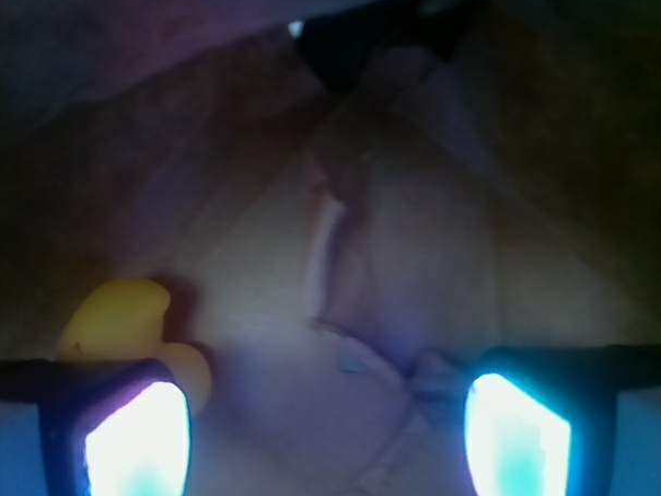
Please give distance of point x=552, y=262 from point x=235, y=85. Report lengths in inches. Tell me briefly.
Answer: The distance separating point x=552, y=262 and point x=235, y=85 is roughly 3.3 inches.
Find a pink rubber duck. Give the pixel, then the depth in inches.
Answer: I can't find the pink rubber duck in this picture.
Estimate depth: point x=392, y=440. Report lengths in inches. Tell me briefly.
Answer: The distance between the lens and point x=392, y=440 is 3.2 inches.
